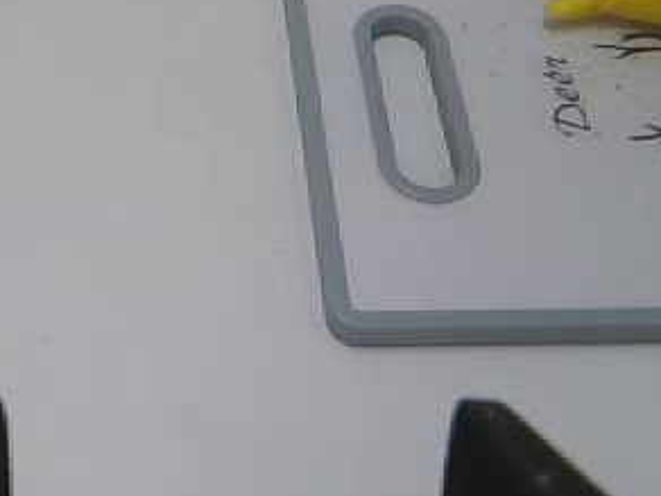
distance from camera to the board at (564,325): 41.0 centimetres.
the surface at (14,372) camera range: 37.8 centimetres.
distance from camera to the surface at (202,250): 41.8 centimetres.
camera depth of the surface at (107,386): 38.0 centimetres.
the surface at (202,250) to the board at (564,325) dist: 13.4 centimetres.
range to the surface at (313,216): 43.1 centimetres.
